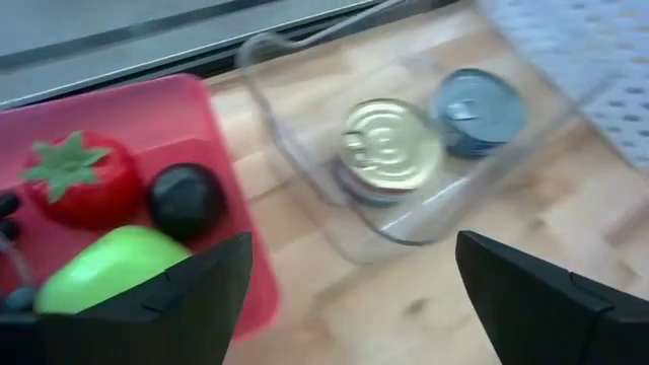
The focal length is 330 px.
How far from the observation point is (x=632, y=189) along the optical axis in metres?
0.336

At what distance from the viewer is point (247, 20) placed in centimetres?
35.4

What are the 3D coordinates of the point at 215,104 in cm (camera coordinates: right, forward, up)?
(-10.5, 30.8, 7.6)

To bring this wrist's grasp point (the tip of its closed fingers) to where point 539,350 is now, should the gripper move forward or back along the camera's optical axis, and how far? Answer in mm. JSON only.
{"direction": "back", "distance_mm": 38}

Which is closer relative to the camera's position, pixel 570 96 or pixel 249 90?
pixel 249 90

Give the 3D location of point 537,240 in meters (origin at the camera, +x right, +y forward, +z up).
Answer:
(0.192, 0.296, -0.050)

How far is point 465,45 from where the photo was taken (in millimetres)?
391

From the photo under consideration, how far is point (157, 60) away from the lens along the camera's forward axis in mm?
297

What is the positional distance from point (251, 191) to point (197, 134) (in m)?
0.072

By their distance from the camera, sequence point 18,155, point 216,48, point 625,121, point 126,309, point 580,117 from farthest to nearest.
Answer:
1. point 580,117
2. point 625,121
3. point 216,48
4. point 18,155
5. point 126,309

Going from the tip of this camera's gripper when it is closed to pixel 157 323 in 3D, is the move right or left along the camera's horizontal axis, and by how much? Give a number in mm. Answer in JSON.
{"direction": "left", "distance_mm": 39}

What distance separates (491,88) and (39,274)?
40.4 centimetres

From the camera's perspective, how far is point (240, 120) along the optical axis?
305 millimetres

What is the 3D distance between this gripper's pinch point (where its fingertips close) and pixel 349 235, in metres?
0.166

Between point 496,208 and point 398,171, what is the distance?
0.119 metres

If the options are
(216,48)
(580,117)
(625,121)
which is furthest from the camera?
(580,117)

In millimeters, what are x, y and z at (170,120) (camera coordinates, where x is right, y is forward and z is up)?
(-131, 273, 55)

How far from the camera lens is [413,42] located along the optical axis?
1.251 feet

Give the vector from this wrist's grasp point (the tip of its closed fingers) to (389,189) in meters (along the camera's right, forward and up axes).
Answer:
(0.037, 0.139, 0.016)

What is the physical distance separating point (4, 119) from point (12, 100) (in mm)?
99

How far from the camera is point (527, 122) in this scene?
35.5 cm

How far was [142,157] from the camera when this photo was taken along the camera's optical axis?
276 millimetres

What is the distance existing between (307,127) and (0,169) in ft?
0.782

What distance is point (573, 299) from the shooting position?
63 mm

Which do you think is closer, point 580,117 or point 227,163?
point 227,163

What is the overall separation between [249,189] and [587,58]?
37.2 cm

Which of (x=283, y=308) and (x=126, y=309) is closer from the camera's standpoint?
(x=126, y=309)
